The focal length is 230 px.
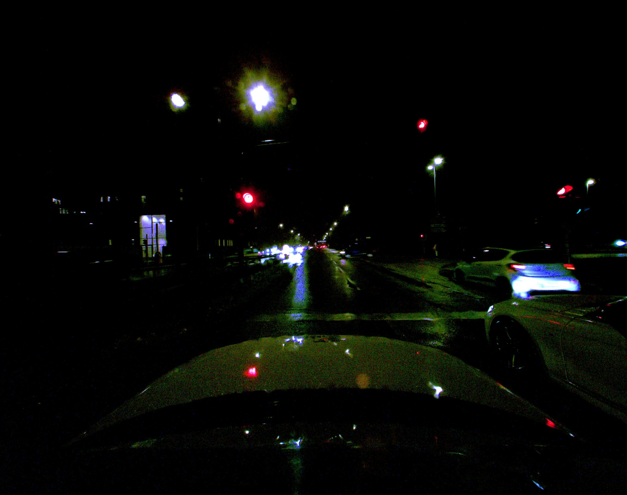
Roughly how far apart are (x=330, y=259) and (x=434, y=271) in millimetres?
13875

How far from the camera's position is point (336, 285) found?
30.8 ft

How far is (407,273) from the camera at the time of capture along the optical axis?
1245 centimetres

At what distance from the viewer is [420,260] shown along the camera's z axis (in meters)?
21.1

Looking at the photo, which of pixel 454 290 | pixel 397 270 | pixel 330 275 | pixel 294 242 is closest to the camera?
pixel 454 290

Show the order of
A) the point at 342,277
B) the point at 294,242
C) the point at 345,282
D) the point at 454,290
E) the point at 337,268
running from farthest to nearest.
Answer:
1. the point at 294,242
2. the point at 337,268
3. the point at 342,277
4. the point at 345,282
5. the point at 454,290

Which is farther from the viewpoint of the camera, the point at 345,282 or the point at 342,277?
the point at 342,277

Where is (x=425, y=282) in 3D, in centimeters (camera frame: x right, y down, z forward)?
(438, 147, 953)

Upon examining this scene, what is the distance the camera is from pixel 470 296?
6.86m

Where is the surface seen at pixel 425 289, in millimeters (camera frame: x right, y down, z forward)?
(3715, 1469, 8103)

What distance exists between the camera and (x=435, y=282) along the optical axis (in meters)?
9.46

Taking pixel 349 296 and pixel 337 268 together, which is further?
pixel 337 268

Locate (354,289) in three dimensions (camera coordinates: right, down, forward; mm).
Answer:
(1314, 1543, 8527)

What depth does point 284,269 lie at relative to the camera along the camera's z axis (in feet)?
44.8

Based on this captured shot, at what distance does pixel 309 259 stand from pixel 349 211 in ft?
65.0

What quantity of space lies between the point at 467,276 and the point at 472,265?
1.81ft

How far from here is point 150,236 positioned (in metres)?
28.1

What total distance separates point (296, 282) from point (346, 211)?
157 feet

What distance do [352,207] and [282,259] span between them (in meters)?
45.9

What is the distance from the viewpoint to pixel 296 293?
25.8 ft

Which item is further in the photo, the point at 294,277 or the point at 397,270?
the point at 397,270

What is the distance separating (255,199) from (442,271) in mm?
10970

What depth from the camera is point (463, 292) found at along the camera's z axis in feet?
24.9
